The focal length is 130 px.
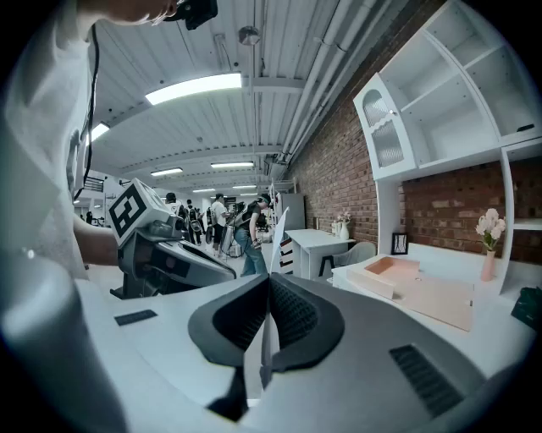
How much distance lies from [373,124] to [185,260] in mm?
1088

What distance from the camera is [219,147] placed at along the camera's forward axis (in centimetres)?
325.3

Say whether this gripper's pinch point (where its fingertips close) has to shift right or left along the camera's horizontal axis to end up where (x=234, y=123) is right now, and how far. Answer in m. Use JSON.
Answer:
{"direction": "left", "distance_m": 0.761}

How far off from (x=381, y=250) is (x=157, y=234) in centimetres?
105.0

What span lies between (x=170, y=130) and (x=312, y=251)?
3559 mm

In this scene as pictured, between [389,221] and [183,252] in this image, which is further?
[389,221]

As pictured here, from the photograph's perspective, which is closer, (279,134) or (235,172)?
(279,134)

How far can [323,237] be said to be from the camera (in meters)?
1.612

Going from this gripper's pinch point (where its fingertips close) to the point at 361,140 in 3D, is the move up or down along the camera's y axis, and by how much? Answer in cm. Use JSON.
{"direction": "up", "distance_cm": 80.0}

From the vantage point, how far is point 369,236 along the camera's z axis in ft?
3.529

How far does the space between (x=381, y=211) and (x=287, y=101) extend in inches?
88.10

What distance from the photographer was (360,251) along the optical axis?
40.68 inches

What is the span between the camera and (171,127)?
2011mm

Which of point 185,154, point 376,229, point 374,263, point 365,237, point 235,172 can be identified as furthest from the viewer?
point 235,172

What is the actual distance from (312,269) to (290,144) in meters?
2.651

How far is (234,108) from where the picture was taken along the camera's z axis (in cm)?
188.9

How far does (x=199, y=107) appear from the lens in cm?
171.1

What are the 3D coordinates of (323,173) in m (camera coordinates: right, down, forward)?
(0.882, -0.648, 2.016)

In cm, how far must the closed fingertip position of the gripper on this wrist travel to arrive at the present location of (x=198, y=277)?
8.4

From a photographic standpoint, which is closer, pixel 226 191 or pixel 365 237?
pixel 365 237

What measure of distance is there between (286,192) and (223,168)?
2.294 meters

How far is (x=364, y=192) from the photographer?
44.63 inches

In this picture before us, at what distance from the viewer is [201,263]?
0.131m

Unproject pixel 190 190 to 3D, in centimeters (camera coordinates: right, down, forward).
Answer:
(-292.4, -77.8, 415.5)

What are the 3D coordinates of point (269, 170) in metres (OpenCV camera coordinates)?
(-0.035, -1.459, 4.325)

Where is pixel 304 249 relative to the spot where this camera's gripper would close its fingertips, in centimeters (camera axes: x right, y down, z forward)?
(37.5, 36.0, 122.9)

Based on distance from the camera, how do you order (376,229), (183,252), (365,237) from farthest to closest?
(365,237)
(376,229)
(183,252)
